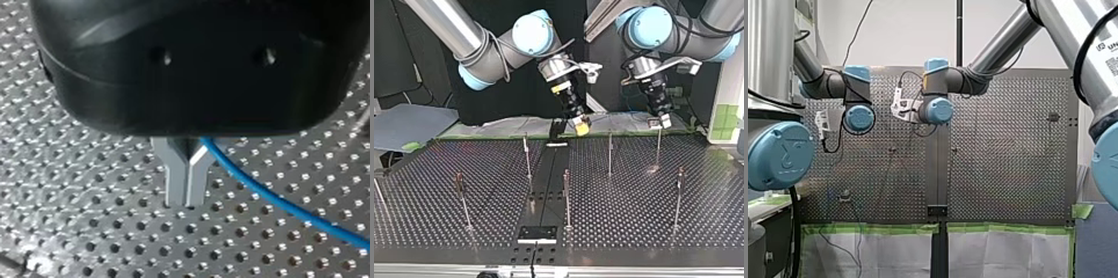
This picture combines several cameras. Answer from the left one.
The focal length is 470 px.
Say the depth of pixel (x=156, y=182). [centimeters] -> 39.3 cm.
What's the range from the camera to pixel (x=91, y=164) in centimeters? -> 40.1 cm.
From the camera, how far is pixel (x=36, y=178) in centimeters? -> 39.6 cm.
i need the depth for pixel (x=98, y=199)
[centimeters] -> 39.0 cm.
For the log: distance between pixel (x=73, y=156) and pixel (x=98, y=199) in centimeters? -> 4.6 cm.
